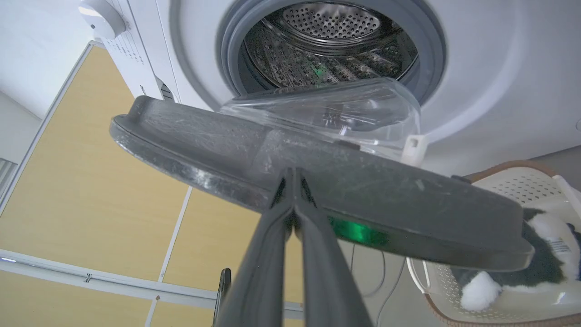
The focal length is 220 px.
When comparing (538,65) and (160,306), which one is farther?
(160,306)

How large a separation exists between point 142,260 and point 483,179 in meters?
1.179

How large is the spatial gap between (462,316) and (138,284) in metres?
1.096

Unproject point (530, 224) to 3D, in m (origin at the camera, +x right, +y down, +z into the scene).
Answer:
(0.383, 0.101, 0.337)

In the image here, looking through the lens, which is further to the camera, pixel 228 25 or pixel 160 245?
pixel 160 245

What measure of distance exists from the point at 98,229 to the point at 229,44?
1040 mm

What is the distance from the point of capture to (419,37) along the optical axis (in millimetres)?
264

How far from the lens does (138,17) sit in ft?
0.933

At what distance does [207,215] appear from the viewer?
96.9cm

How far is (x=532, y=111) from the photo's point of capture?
31.8cm

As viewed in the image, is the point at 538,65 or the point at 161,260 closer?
the point at 538,65

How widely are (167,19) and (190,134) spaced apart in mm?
234

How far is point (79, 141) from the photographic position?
35.92 inches

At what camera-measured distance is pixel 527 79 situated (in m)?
0.268

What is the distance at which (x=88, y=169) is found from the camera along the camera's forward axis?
3.046 feet

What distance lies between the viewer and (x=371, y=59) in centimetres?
35.7

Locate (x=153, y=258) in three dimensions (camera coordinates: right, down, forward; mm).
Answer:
(-580, 412, 937)
